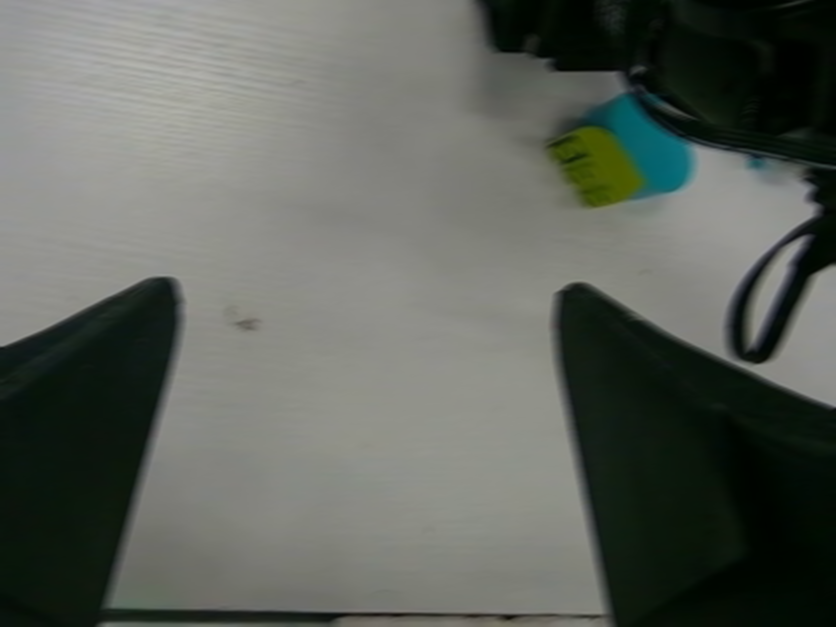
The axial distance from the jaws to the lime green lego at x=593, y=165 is 17.7 cm.
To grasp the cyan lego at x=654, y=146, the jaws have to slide right.
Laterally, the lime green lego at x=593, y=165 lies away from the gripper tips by 11.6 cm right.
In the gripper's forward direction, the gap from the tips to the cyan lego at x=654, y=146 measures 19.0 cm.
